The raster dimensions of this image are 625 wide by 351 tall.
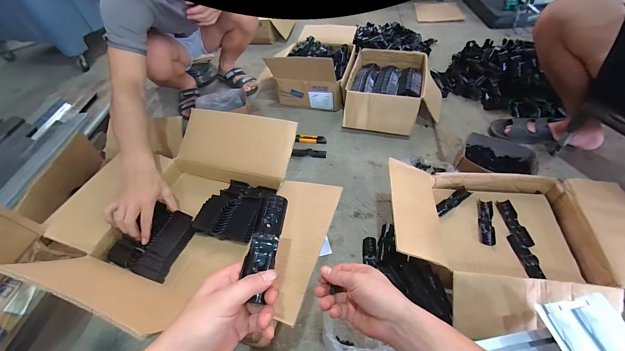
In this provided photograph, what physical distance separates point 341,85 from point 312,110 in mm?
175

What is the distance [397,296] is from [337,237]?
0.465 m

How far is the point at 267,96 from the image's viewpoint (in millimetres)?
1270

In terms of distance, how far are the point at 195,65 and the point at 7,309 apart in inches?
45.25

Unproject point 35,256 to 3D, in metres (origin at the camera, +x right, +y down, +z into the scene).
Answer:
(-0.570, 0.167, 0.549)

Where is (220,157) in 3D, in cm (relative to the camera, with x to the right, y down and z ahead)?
(-21.9, -4.2, 63.6)

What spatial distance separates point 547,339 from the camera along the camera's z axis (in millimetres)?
465

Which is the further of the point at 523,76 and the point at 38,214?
the point at 523,76

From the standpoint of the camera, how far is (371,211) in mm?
835

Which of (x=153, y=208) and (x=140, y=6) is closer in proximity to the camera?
(x=153, y=208)

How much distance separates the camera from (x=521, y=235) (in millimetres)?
659

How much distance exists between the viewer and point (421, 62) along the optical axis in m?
1.165

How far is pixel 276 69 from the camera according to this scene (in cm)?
104.0

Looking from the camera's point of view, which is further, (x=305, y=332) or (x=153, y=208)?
(x=305, y=332)

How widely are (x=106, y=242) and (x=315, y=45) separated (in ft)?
3.646

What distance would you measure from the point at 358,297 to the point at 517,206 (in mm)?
619

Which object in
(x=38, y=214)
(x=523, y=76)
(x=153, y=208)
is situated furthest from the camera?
(x=523, y=76)

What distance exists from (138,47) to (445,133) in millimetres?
1052

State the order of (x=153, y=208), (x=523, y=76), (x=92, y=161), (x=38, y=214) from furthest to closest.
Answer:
(x=523, y=76) → (x=92, y=161) → (x=38, y=214) → (x=153, y=208)

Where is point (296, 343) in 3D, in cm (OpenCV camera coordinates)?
(-3.7, 39.1, 62.0)

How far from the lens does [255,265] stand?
308 mm

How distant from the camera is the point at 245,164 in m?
0.623

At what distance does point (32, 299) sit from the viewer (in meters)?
0.520
